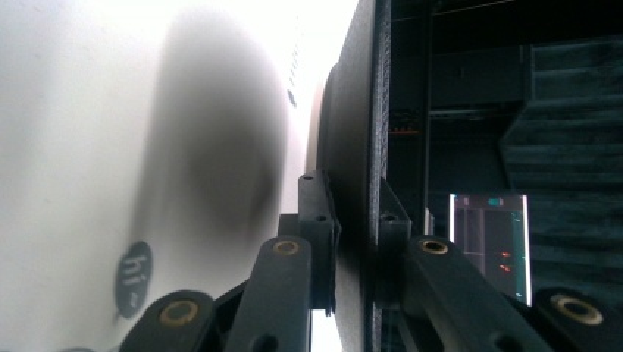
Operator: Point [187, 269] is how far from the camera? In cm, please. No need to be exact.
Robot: 17 cm.
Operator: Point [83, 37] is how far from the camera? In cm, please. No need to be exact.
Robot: 12 cm.
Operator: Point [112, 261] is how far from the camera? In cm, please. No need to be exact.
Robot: 13 cm.
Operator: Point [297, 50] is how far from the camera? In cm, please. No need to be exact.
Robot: 29 cm.
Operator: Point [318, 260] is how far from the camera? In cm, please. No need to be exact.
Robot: 8 cm.
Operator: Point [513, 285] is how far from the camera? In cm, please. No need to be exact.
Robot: 147 cm.
